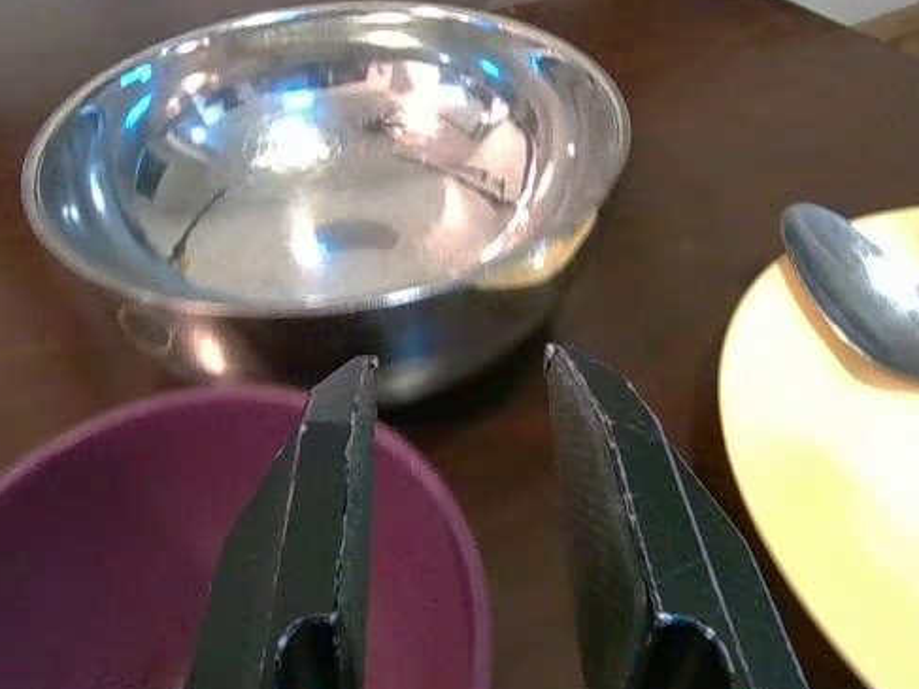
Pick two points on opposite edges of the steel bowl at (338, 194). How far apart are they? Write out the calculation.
True span ≈ 17.4 cm
Edges: (32, 141), (586, 237)
Span in pixels = √((586 - 32)² + (237 - 141)²) = 562 px
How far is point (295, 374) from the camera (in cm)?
20.1
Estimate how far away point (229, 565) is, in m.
0.072
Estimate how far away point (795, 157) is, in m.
0.333
